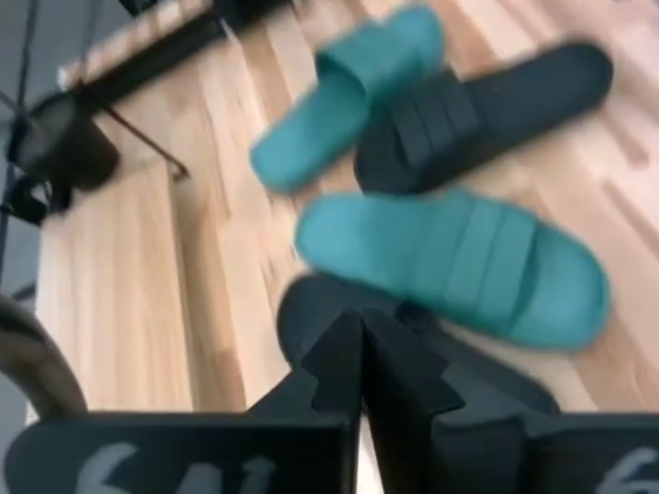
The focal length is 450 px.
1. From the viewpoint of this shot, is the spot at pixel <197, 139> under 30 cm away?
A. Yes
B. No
B
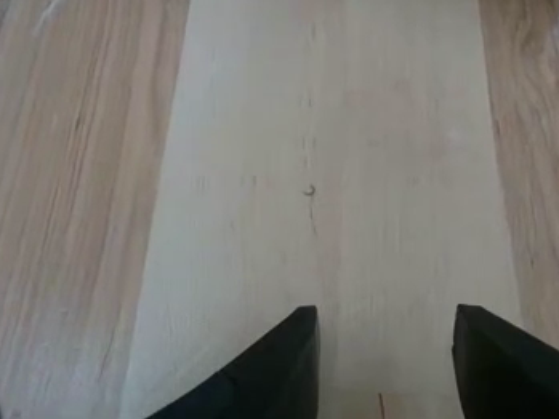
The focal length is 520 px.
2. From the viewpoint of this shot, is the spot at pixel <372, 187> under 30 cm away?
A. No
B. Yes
B
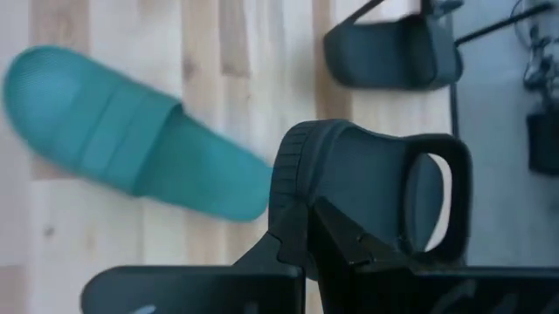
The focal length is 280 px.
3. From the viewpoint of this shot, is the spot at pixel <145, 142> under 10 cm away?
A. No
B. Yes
A
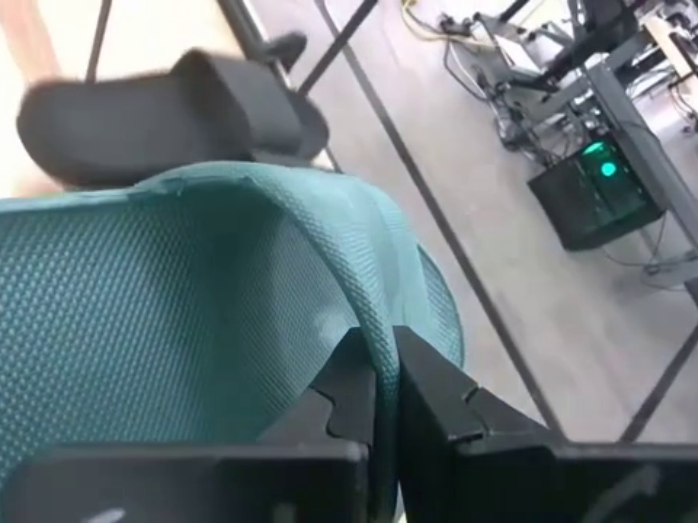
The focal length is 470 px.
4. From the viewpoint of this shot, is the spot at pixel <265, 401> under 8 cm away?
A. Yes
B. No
B
